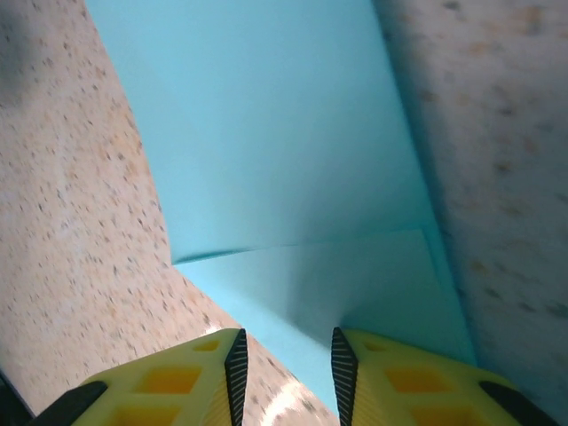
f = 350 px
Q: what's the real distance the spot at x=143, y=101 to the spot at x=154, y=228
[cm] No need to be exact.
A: Estimated: 5 centimeters.
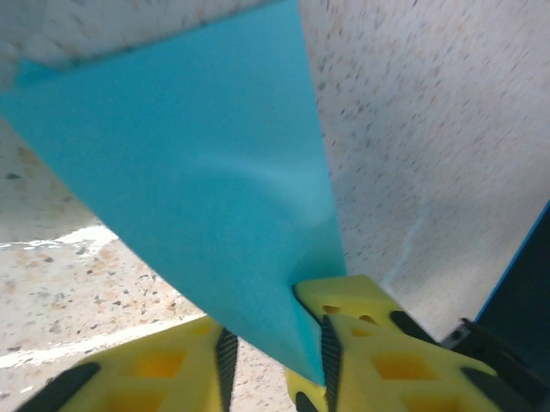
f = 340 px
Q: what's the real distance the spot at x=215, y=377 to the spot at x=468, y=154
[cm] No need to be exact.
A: Estimated: 25 centimeters.
